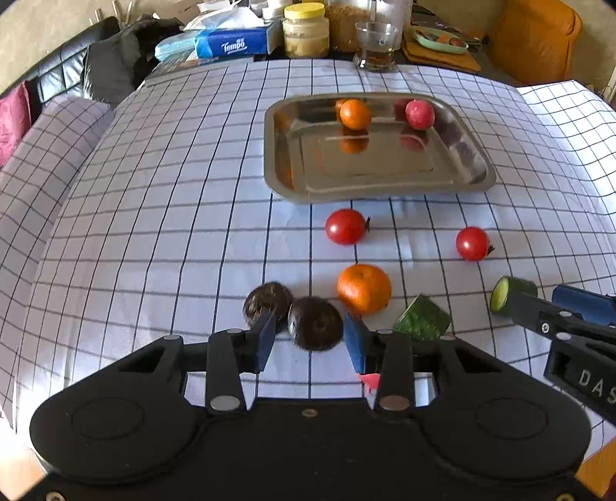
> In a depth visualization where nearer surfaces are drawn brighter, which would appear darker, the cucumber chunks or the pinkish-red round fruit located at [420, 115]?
the pinkish-red round fruit
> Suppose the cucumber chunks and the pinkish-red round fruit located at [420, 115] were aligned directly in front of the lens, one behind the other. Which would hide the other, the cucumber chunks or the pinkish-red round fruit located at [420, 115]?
the cucumber chunks
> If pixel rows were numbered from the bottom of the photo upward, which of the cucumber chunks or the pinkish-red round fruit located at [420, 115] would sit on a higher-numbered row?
the pinkish-red round fruit
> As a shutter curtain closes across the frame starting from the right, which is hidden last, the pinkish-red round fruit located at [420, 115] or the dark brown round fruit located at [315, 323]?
the dark brown round fruit
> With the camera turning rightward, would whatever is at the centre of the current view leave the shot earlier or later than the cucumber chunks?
earlier
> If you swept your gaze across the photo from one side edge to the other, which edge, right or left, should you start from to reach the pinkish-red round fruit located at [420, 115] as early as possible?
right
